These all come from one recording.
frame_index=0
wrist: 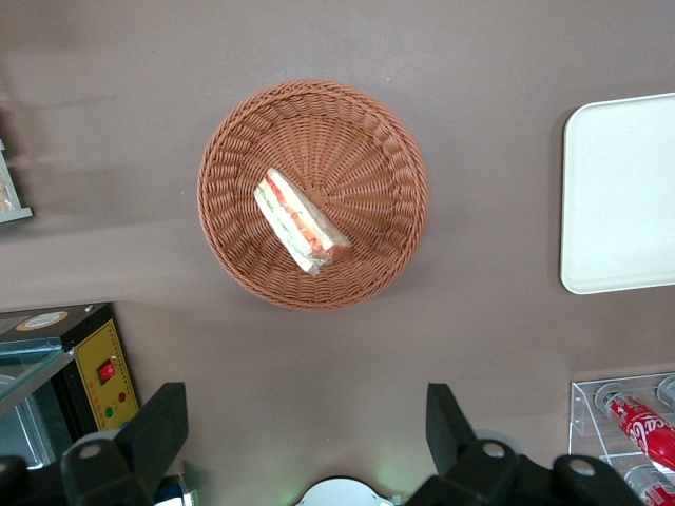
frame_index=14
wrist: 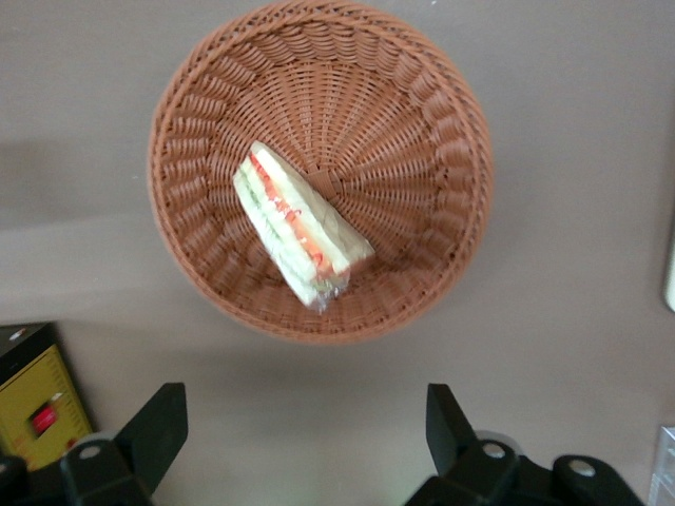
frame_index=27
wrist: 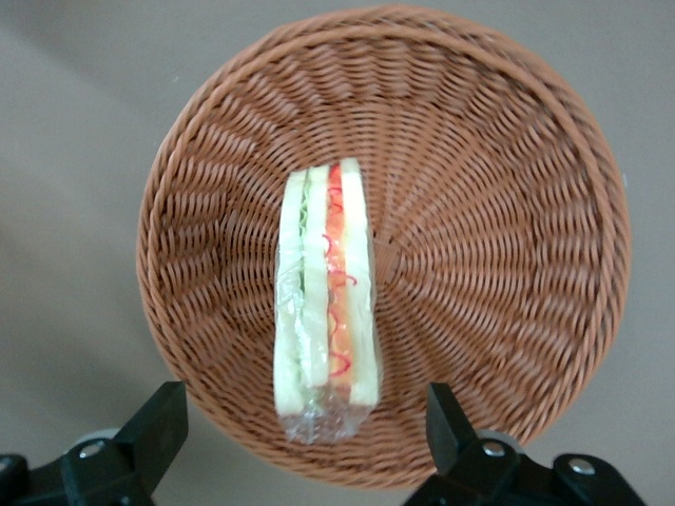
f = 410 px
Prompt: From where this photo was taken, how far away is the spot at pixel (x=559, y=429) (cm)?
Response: 31.2 cm

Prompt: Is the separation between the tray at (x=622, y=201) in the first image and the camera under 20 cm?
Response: nope

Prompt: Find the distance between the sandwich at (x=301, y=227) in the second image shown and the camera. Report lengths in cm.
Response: 31.2 cm

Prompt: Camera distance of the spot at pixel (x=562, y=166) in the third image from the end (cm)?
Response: 55.3 cm

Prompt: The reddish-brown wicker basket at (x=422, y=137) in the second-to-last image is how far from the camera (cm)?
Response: 37.0 cm

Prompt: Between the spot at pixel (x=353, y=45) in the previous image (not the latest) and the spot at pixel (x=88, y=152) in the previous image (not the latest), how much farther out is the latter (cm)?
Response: 7.0 cm

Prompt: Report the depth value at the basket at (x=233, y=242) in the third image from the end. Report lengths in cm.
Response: 55.7 cm

